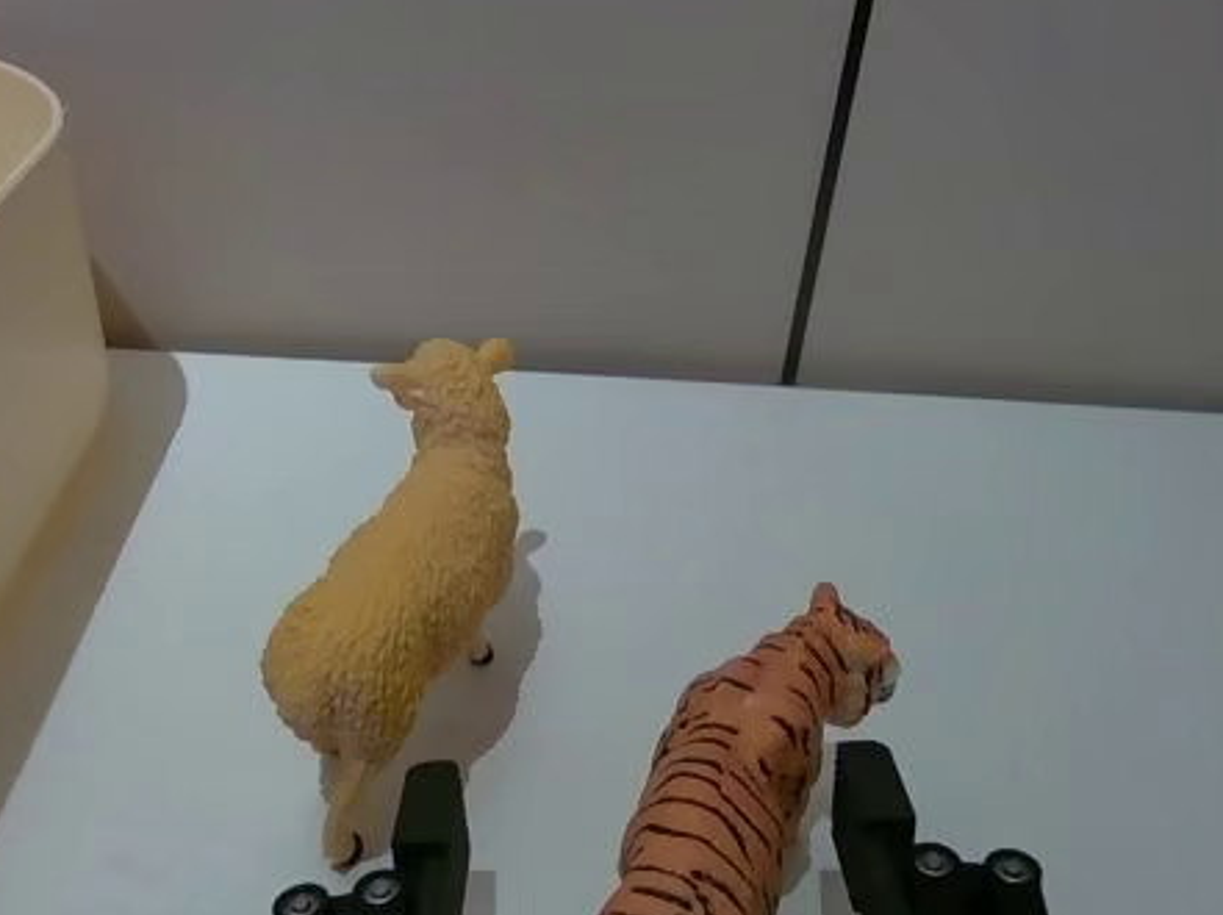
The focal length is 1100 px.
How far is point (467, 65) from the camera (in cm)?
25.9
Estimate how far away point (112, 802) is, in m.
0.203
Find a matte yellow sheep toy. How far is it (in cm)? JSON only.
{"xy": [403, 628], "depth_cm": 17.4}
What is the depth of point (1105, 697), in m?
0.239
